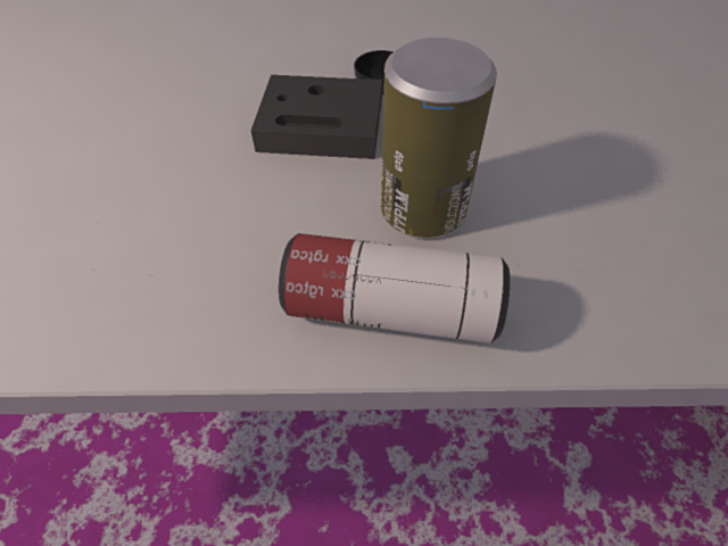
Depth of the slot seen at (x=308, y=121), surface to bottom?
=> 0.008 metres
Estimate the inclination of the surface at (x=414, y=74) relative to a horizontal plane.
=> 0°
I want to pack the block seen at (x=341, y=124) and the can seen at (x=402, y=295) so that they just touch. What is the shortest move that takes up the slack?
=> 0.120 metres
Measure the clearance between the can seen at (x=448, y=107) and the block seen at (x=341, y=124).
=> 0.036 metres
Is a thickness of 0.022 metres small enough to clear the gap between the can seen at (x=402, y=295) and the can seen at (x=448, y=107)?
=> yes
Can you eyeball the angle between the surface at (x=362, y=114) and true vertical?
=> 90°
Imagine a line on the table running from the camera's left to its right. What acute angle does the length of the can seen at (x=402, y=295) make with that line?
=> 9°
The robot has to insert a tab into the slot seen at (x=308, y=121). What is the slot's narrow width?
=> 0.015 metres
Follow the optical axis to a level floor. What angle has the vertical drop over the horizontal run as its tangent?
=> 53°
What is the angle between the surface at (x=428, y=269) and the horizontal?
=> 6°
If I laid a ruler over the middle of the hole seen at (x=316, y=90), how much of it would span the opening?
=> 0.015 metres
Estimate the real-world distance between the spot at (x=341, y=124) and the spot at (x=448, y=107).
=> 0.164 metres
